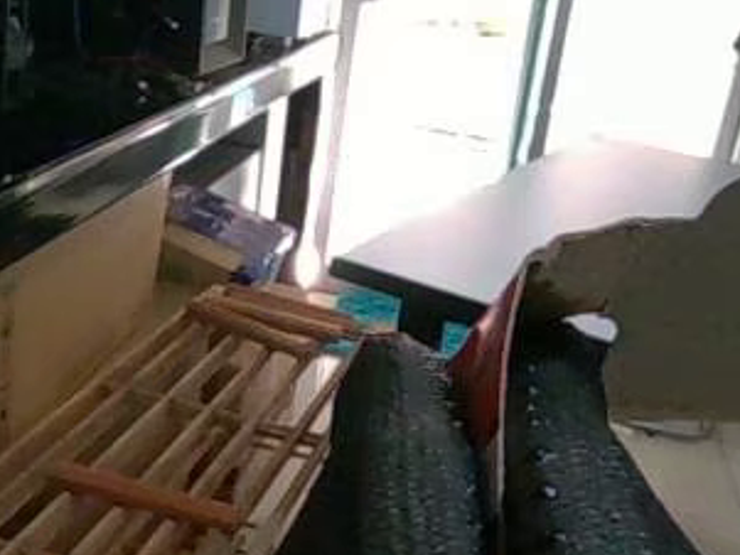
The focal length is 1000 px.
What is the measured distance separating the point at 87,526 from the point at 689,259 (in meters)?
0.804

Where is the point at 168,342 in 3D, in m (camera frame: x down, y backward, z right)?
(0.075, -1.122, -0.227)

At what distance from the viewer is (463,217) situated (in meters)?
0.856

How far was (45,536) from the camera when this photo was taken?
786 millimetres

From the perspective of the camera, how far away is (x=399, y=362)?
0.093 meters

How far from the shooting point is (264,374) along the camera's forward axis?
3.664 ft

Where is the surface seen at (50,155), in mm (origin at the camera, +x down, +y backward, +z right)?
(-108, -896, -286)

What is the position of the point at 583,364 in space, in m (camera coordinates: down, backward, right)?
(0.009, -0.100, 0.022)

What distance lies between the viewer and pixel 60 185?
35.32 inches

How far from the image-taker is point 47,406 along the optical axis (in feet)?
3.291

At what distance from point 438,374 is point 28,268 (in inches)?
33.88

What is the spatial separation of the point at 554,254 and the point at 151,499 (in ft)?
2.470

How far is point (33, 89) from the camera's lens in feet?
3.525

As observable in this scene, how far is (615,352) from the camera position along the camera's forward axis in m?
0.110

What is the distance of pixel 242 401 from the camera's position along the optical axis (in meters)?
1.074
